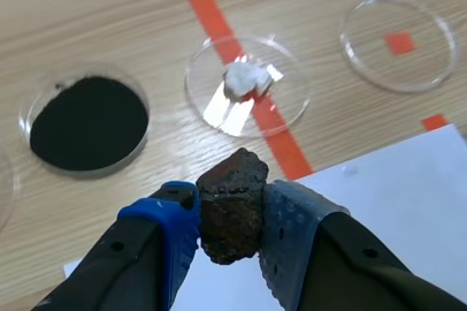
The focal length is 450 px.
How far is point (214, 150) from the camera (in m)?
0.31
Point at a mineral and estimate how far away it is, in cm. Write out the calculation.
Pixel: (232, 202)
Edges: (200, 206), (263, 206)
Apparent span = 263 - 200 = 63 px
Real span: about 2.0 cm
Depth = focal length * real span / apparent span = 450 * 2.0 / 63 = 14.3 cm
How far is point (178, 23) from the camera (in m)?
0.35
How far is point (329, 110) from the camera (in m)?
0.33
